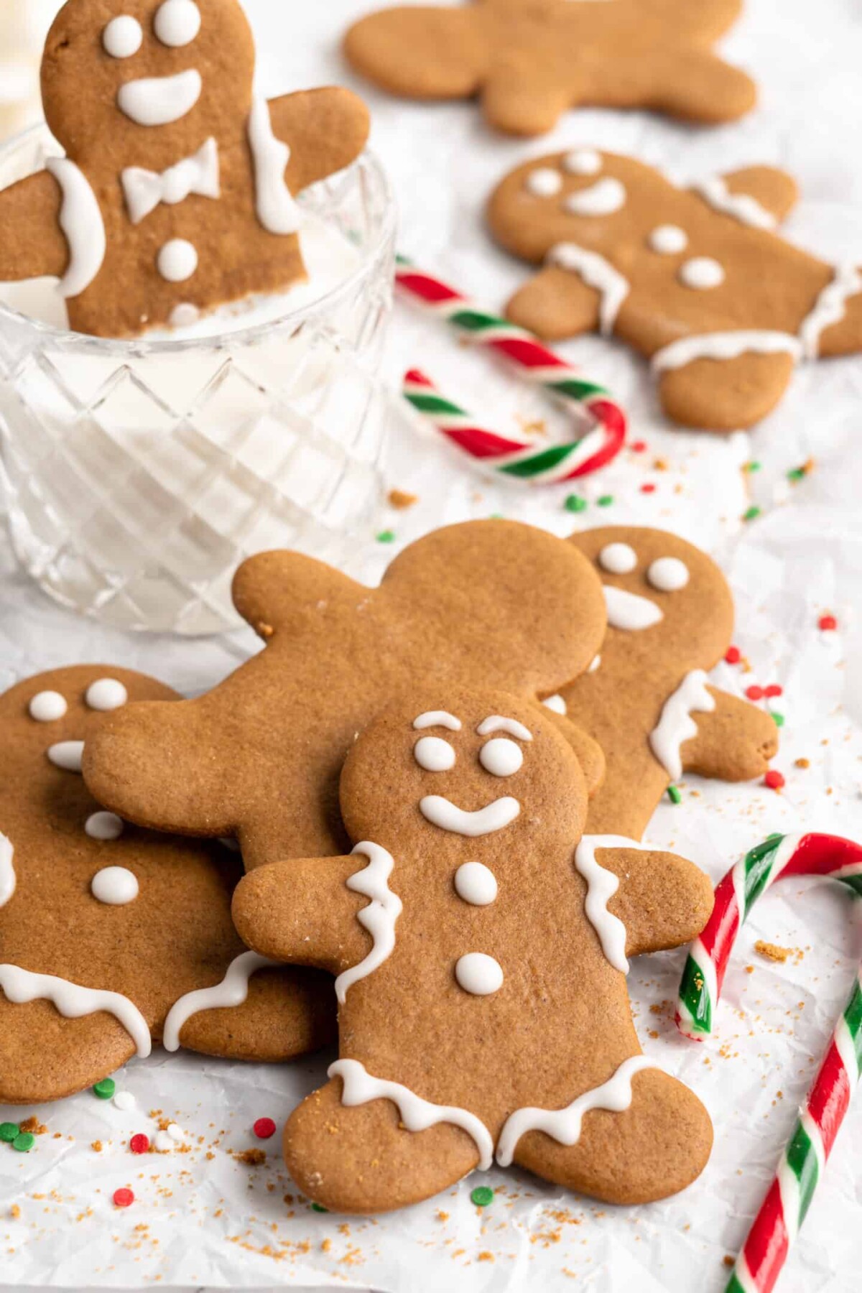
**The candy cane seen at (x=530, y=371) is less than 1000 mm from camera, true?**
yes

**What's the distance to pixel (x=738, y=975) from the camera position? Roughly is fine.**
Pixel (x=738, y=975) has a depth from the camera of 355 mm.

**Nearer to camera: the gingerbread cookie leg seen at (x=622, y=1139), or the white icing bow tie seen at (x=172, y=182)?**
In the comparison between the gingerbread cookie leg seen at (x=622, y=1139) and the white icing bow tie seen at (x=172, y=182), the closer to the camera is the gingerbread cookie leg.

**Tell me how far it is between the candy cane seen at (x=530, y=371) and the gingerbread cookie leg seen at (x=622, y=1139). Roughly is fine.**
The vector from the candy cane seen at (x=530, y=371) to the gingerbread cookie leg seen at (x=622, y=1139) has a length of 181 mm.

**farther from camera: the gingerbread cookie arm seen at (x=304, y=913) or pixel (x=548, y=472)?**
In this photo, of the gingerbread cookie arm seen at (x=304, y=913) and pixel (x=548, y=472), the more distant one is pixel (x=548, y=472).

